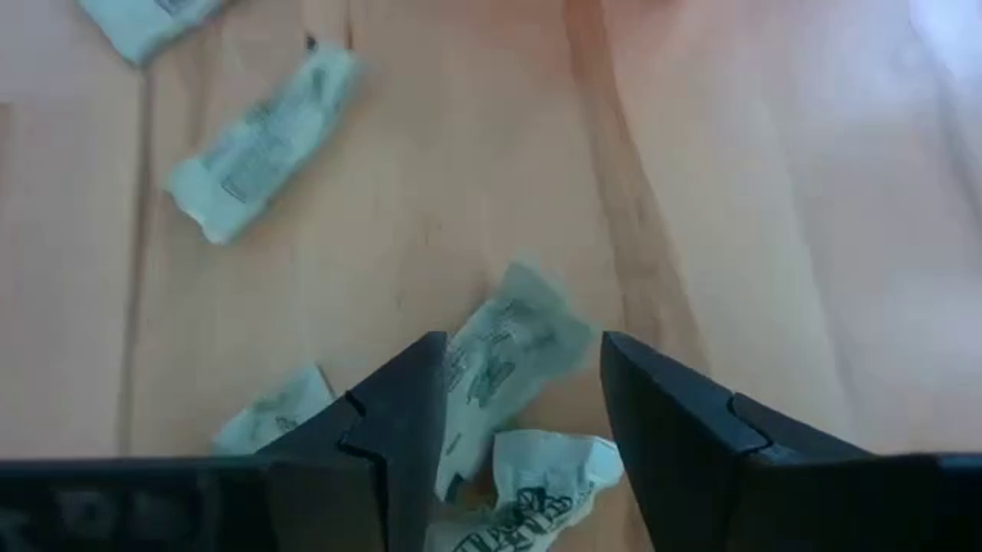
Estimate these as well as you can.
1. offset fingertips→the small packet near (226, 181), gripper frame, all three axes
Measure in cm. Round it.
left by 8, then up by 3, then forward by 3
